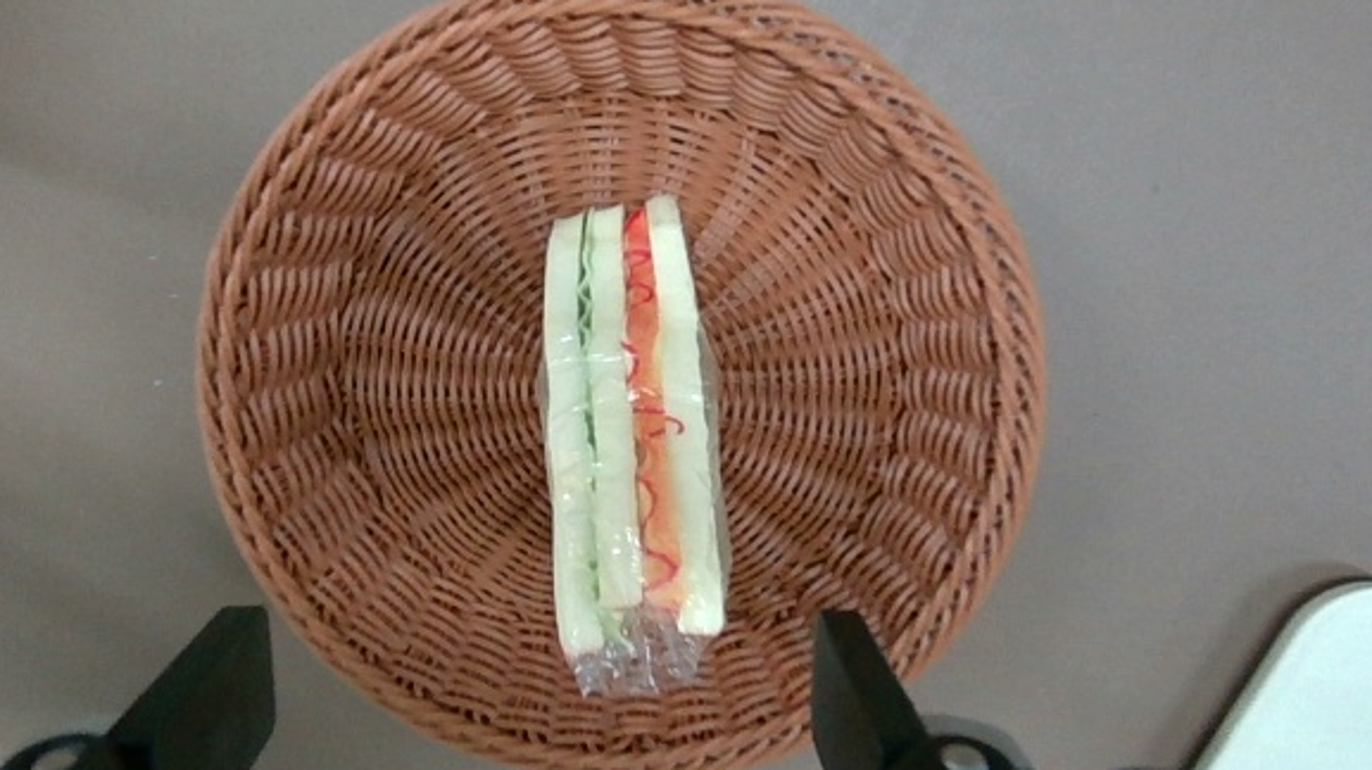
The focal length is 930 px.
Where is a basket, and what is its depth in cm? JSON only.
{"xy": [376, 390], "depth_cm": 36.7}
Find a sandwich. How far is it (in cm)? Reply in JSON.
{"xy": [633, 424], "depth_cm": 27.8}
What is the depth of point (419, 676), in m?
0.355
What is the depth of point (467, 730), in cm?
34.9
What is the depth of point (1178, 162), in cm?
34.1
